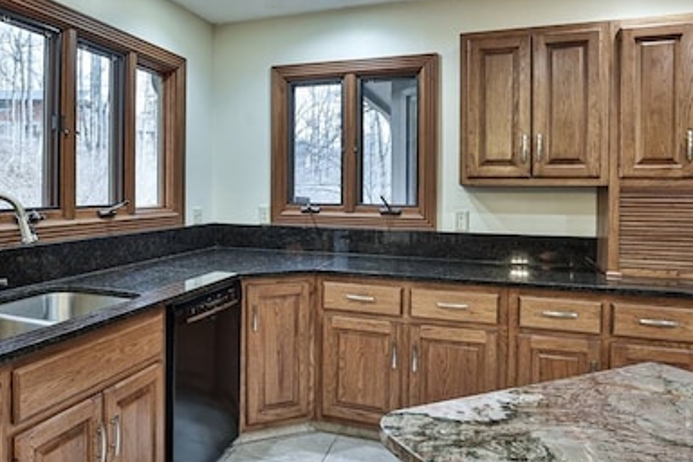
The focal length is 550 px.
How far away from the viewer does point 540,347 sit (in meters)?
2.84

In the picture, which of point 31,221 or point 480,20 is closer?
point 31,221

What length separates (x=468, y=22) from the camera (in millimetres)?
3315

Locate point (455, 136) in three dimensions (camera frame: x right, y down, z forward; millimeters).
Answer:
(628, -571, 3377)

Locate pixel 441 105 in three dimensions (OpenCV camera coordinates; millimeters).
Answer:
(551, -761, 3389)

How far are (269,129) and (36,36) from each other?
64.6 inches

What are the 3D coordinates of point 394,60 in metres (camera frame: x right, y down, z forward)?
(0.28, -1.06, 3.41)

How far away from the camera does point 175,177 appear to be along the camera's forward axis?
10.9 ft

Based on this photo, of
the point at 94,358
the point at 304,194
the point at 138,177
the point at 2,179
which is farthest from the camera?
the point at 304,194

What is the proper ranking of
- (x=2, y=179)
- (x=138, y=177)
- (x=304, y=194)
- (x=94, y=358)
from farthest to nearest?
(x=304, y=194) > (x=138, y=177) > (x=2, y=179) > (x=94, y=358)

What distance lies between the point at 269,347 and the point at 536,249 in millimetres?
1599

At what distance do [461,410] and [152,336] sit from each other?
131 centimetres

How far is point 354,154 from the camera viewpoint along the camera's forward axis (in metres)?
3.53

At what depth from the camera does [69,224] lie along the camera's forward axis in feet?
7.93

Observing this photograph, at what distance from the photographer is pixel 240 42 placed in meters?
3.66

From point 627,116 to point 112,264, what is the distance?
270 centimetres

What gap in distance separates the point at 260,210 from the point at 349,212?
61 cm

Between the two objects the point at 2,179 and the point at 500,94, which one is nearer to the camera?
the point at 2,179

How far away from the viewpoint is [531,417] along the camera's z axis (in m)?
1.25

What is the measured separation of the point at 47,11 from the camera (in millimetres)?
2195

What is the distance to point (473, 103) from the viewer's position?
3198 mm

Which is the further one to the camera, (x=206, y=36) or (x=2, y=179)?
(x=206, y=36)

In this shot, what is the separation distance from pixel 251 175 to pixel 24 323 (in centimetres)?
200
